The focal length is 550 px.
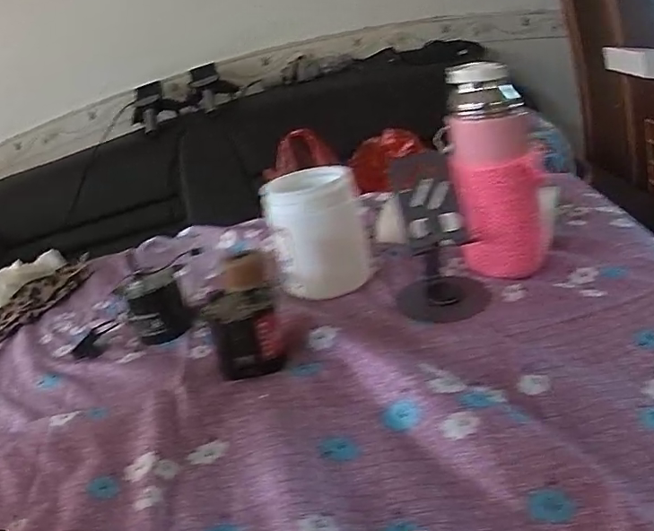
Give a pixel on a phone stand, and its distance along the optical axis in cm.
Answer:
(433,276), 49.3 cm

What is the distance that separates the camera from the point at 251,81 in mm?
1694

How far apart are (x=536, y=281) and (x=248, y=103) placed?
1.263 metres

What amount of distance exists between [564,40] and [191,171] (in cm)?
135.0

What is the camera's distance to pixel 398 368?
1.227ft

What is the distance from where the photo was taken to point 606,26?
4.524 feet

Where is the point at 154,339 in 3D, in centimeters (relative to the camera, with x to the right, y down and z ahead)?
(-16.3, 6.9, 50.2)

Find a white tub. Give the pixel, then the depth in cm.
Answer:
(318, 230), 49.2 cm

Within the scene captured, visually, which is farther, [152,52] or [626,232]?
[152,52]

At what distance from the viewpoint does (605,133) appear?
59.09 inches

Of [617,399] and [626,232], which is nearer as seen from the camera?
[617,399]

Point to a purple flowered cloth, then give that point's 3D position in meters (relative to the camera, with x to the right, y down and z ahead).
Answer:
(303, 431), at (-0.014, 0.107, 0.347)

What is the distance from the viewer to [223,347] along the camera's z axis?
41.1cm

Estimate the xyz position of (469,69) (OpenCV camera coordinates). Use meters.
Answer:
(0.125, -0.169, 0.439)

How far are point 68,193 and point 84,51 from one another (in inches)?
20.05

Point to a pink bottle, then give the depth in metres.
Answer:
(497, 188), 0.452 metres

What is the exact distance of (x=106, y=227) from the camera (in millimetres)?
1547

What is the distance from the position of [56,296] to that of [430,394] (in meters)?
0.532

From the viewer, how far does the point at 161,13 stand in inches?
63.01

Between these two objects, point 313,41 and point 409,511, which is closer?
point 409,511

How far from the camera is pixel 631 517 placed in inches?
9.29
